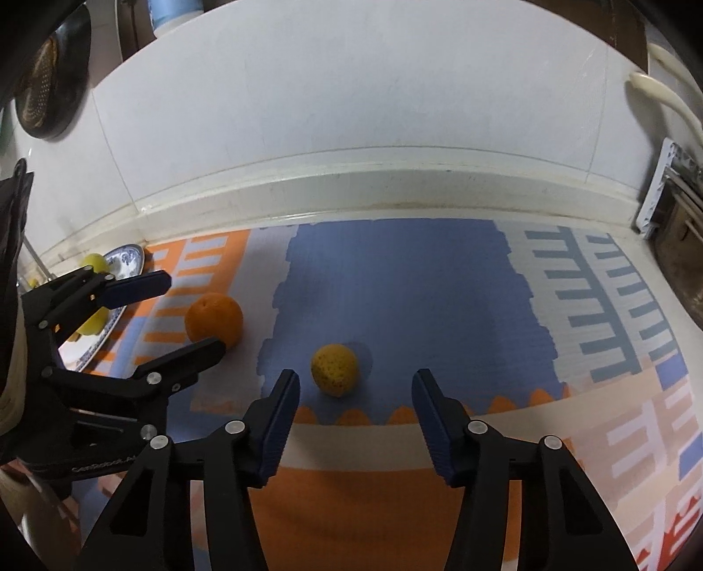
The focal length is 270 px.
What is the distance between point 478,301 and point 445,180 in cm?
13.4

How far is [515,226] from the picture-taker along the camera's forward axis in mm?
227

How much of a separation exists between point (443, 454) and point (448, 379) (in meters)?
0.077

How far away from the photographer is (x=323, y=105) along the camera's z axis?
19.7 cm

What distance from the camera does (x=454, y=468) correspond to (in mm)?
63

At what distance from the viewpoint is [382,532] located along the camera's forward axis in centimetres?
9.3

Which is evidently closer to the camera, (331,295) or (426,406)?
(426,406)

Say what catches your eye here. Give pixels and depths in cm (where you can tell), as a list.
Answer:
- small yellow fruit [335, 370]: 13.2 cm
- dark pan [48, 88]

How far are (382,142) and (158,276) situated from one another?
0.223 meters

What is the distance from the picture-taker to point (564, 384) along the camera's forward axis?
0.129m

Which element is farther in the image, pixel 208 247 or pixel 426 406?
pixel 208 247

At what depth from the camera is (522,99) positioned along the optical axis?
16.9cm

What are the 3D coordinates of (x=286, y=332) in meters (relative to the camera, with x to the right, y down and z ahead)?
(-0.046, 0.020, 0.175)

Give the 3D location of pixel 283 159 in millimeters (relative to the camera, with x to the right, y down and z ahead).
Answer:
(-72, -143, 236)

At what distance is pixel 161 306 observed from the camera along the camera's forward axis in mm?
203

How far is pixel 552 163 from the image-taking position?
0.215 metres

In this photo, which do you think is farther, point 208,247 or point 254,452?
point 208,247

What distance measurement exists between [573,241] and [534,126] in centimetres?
12.7
